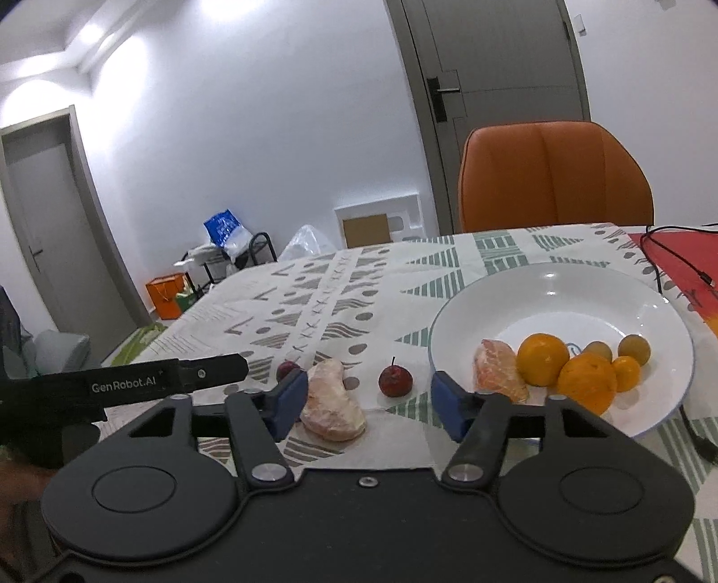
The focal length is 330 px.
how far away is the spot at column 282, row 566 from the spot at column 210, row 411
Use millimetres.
I get 57 millimetres.
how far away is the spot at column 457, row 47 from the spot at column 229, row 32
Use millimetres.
I get 1267 millimetres.
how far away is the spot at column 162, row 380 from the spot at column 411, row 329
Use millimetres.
I get 228 millimetres.
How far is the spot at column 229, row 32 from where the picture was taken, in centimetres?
135.2 centimetres.
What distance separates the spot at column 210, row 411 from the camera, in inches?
3.2 inches from the camera.
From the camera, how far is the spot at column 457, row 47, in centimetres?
It's 122.3 centimetres away.
